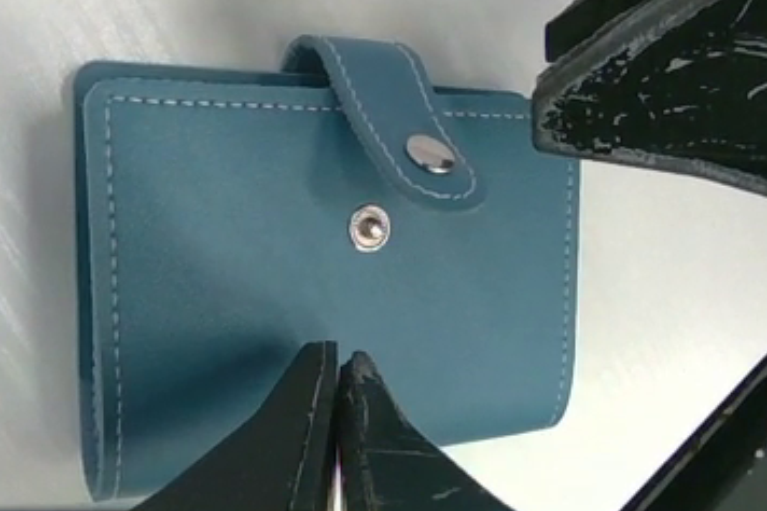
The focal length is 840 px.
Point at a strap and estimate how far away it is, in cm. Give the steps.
Position in the image: (382, 85)
Opposite edges: (324, 36), (480, 200)
Apparent size = √((480 - 324)² + (200 - 36)²) = 226 px
Real size ≈ 4.2 cm
Depth = focal length × real size / apparent size = 840 × 4.2 / 226 = 15.6 cm
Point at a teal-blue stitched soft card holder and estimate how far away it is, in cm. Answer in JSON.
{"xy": [343, 199], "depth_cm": 16.1}
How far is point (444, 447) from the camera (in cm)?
19.5
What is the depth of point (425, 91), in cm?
16.3
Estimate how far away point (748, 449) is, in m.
0.244
